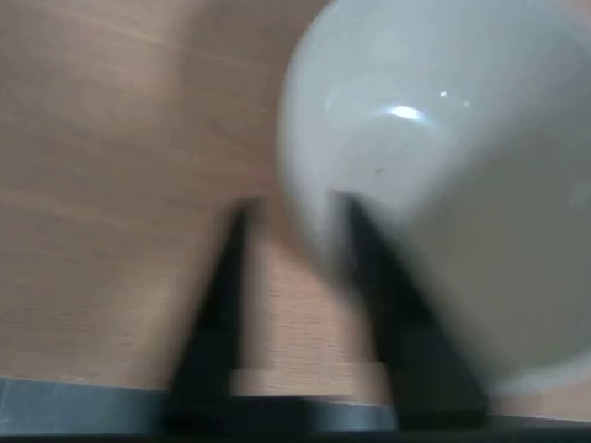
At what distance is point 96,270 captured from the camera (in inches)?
5.08

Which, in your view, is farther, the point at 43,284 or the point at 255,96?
the point at 255,96

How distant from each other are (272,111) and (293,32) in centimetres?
4.6

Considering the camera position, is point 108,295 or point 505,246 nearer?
point 108,295

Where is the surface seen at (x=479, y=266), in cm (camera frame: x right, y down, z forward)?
(7.3, 1.8, 16.3)

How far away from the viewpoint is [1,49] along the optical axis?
13.7 cm

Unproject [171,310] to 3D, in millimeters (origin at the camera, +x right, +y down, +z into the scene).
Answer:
(-43, 31, 135)

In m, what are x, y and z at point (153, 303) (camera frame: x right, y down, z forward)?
(-0.049, 0.028, 0.133)

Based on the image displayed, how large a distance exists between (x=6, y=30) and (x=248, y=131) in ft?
0.315

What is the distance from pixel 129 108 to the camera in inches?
5.88

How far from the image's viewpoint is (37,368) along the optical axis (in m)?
0.115

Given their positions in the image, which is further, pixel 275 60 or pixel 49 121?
pixel 275 60

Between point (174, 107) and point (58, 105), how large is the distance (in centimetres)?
4.2

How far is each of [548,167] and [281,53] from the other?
12.3cm

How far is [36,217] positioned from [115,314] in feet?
0.136

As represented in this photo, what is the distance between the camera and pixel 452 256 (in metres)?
0.165

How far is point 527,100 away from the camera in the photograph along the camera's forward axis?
168 millimetres

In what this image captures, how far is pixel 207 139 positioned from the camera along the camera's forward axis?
0.519ft

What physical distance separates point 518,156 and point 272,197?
0.106 metres

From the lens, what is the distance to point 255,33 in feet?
0.597

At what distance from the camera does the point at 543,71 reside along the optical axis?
16.1 centimetres
